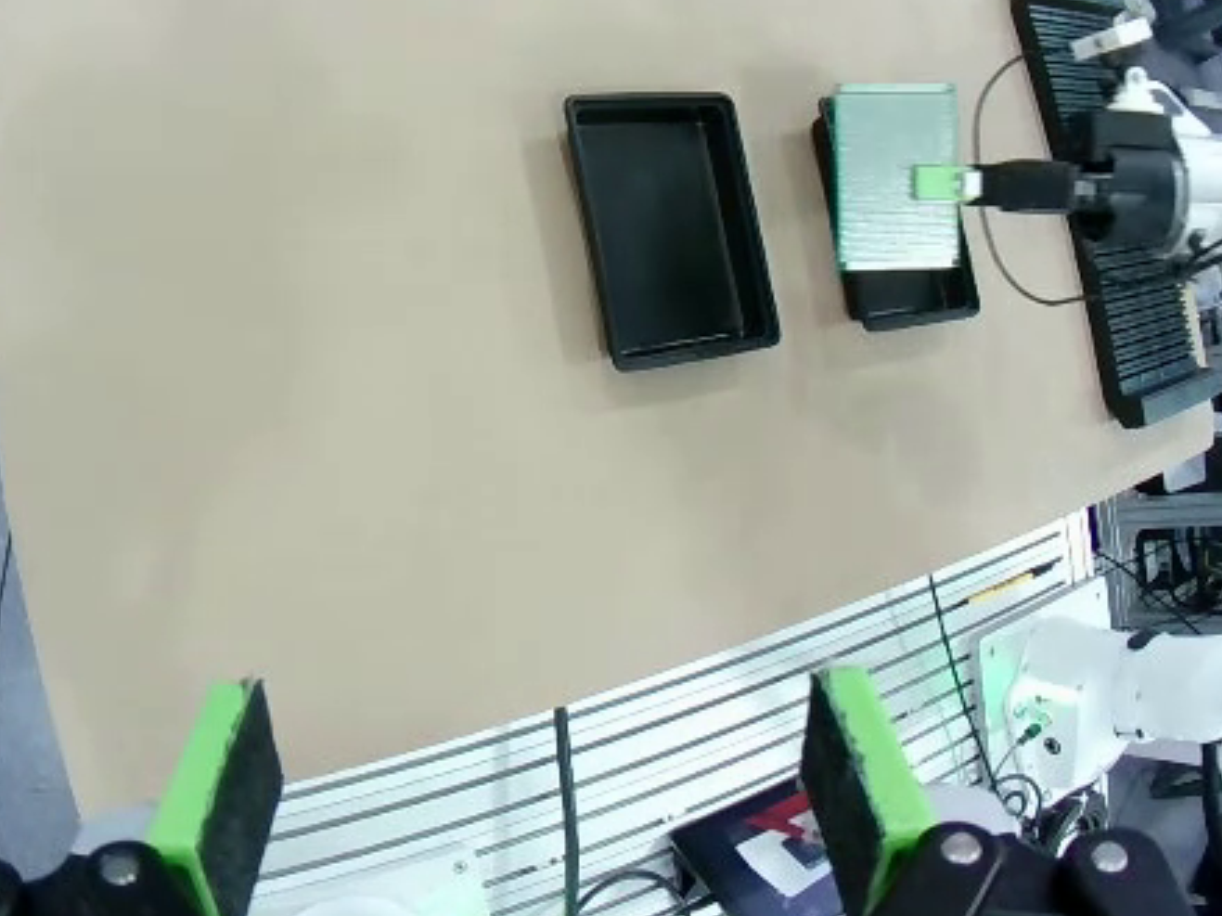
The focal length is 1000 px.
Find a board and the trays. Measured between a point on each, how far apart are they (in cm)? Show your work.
Board: at (886, 154), depth ≈ 60.1 cm
Trays: at (672, 229), depth ≈ 71.0 cm
Gap across the image ≈ 13.0 cm
Depth gap = 71.0 − 60.1 = 10.9 cm
Total distance = √(gap across the image² + depth gap²) = √(13.0² + 10.9²) = 17.0 cm
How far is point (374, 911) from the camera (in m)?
0.679
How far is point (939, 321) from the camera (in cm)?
77.8
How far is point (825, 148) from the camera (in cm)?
75.8
